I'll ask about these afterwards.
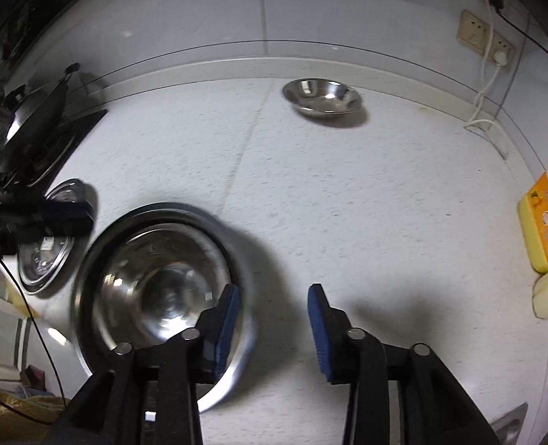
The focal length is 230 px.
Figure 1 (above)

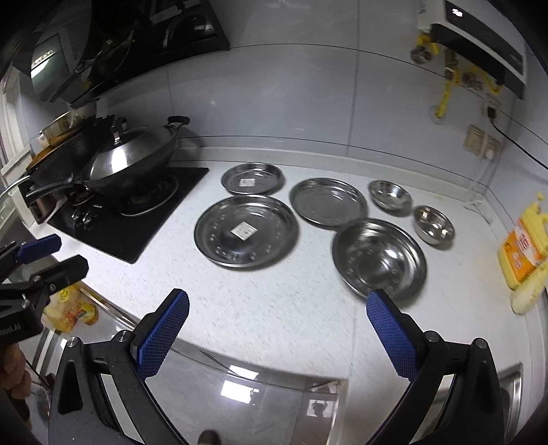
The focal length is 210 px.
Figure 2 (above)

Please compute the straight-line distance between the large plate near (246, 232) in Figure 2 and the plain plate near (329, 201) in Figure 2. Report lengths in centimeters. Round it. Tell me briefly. Roughly 22cm.
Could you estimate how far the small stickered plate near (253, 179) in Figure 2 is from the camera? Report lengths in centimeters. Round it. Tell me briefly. Roughly 60cm from the viewpoint.
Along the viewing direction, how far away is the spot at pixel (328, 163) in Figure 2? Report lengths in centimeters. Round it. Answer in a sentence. It's about 63cm away.
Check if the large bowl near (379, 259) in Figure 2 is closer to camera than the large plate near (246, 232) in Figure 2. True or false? true
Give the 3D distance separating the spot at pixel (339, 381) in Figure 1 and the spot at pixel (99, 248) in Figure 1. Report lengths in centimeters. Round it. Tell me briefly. roughly 22cm
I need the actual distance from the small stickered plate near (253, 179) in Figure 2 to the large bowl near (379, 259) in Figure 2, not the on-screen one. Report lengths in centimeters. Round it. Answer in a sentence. I'd say 40cm.
